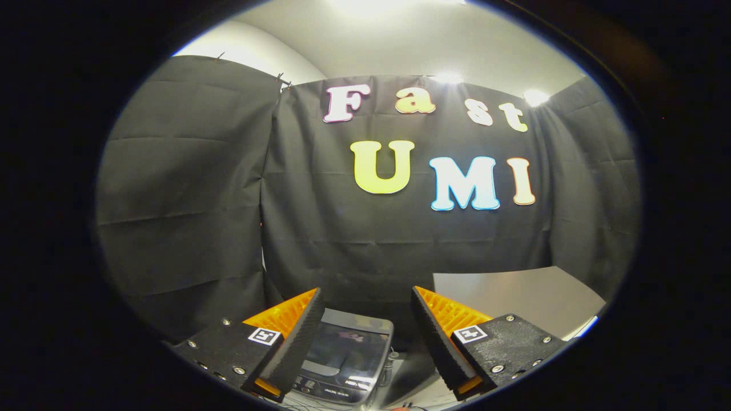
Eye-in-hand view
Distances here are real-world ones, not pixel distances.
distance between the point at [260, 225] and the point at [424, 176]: 0.89 m
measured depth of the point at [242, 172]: 0.75 m
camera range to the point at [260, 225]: 0.83 m
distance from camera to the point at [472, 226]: 0.84 m
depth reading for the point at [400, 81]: 0.91 m
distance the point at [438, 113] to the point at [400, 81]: 0.38 m
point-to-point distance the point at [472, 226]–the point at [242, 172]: 1.19 m
